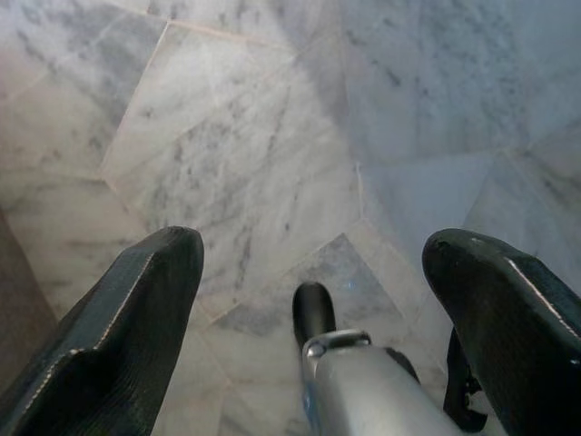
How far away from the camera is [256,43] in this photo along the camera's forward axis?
0.679 meters

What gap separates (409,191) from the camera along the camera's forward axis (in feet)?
2.179

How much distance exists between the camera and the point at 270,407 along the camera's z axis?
25.03 inches

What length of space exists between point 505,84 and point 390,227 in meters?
0.345

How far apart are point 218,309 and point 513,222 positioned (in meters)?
0.552

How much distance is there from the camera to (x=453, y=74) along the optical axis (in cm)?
68.0

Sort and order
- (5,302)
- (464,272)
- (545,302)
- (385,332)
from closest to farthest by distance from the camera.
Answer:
1. (545,302)
2. (464,272)
3. (5,302)
4. (385,332)

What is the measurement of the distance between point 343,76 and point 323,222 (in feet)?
0.889

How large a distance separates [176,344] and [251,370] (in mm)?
609

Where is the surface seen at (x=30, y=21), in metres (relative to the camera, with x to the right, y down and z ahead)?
(-0.488, -0.362, 0.674)

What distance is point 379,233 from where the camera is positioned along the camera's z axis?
65.9 cm

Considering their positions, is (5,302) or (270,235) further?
(270,235)

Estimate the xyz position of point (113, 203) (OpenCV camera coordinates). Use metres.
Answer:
(-0.325, -0.026, 0.658)

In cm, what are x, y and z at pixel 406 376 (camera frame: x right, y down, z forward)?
(7.6, 10.9, 25.0)

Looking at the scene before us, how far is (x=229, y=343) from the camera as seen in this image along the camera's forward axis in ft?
2.114

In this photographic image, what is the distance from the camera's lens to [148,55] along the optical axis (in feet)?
2.206

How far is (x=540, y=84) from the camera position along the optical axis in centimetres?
67.9

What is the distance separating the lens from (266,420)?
24.97 inches

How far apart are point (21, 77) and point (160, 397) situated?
81.2 centimetres

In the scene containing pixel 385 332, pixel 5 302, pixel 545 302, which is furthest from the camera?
pixel 385 332

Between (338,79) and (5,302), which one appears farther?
(338,79)

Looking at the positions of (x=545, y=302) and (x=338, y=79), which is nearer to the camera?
(x=545, y=302)

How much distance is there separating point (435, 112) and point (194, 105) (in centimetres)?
44.1
